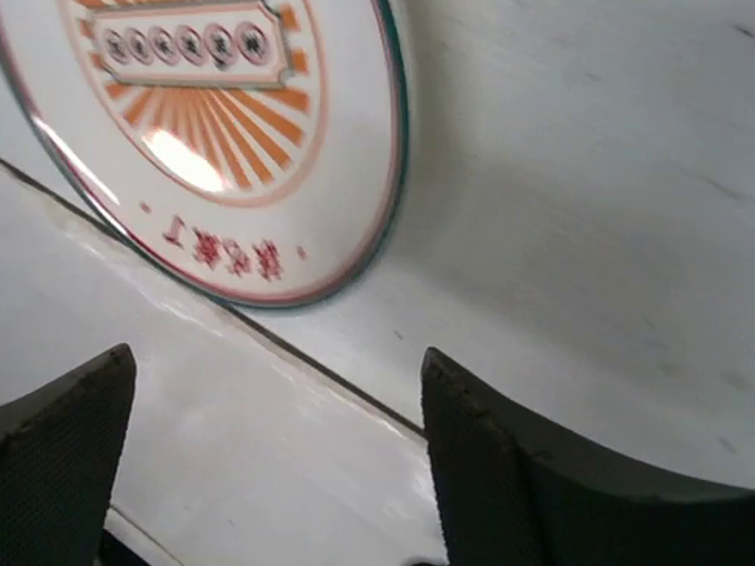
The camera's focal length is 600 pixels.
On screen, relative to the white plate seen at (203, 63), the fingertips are lower.
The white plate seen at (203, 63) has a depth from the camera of 8 in.
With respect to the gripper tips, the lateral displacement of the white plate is 1 in left.
